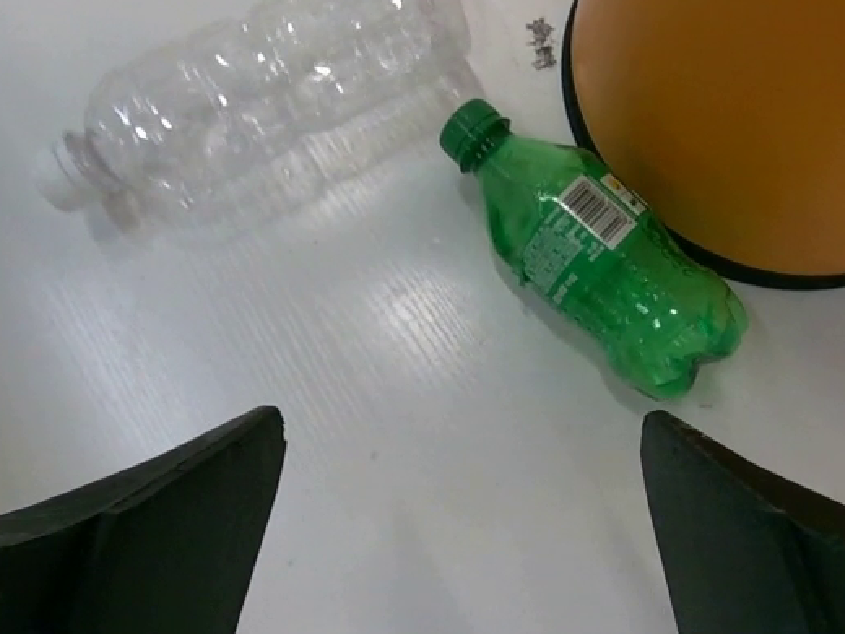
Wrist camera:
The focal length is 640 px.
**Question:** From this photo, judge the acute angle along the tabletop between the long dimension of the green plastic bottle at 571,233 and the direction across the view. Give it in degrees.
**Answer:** About 48 deg

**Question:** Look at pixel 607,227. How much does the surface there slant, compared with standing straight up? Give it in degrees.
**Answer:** About 88 deg

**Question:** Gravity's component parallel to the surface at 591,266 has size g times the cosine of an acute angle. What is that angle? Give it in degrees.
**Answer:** About 60 deg

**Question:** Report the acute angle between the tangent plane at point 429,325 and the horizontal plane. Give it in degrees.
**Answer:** About 0 deg

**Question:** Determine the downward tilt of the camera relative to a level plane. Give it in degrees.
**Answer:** About 77 deg

